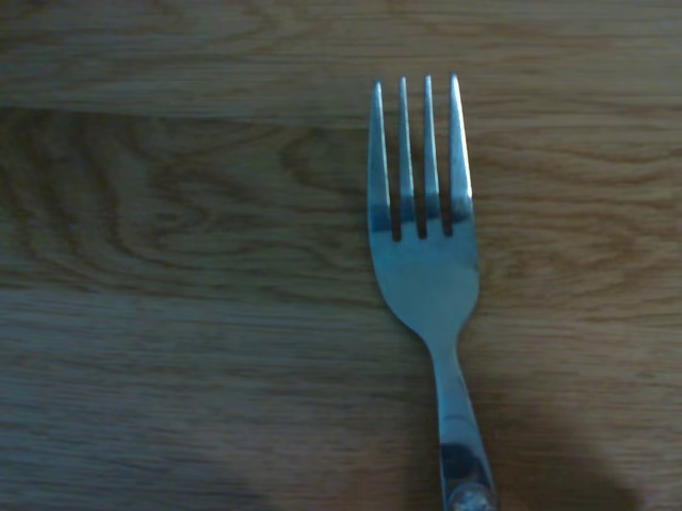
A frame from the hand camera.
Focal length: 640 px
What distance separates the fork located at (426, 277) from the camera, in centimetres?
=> 16.4
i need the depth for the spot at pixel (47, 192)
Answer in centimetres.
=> 17.0
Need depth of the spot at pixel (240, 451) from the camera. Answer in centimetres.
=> 15.3
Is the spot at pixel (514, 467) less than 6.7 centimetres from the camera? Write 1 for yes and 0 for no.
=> 0
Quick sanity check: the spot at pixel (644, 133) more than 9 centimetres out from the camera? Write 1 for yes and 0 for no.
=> 1
